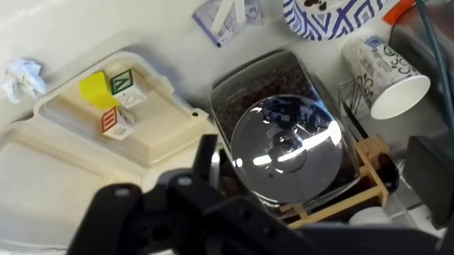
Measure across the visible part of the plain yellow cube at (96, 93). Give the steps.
True size ≈ 3.5 cm
Endpoints: (84, 99), (110, 87)
Size in pixels = √((110 − 84)² + (99 − 87)²) = 29 px
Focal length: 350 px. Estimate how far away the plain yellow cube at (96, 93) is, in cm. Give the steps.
Distance = focal length × true size ÷ size in pixels = 350 × 3.5 ÷ 29 = 42.2 cm
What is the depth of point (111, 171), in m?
0.544
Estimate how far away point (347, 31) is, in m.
0.451
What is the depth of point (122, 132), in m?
0.469
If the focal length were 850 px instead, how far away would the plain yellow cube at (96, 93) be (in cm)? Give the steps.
Distance = focal length × true size ÷ size in pixels = 850 × 3.5 ÷ 29 = 102.6 cm
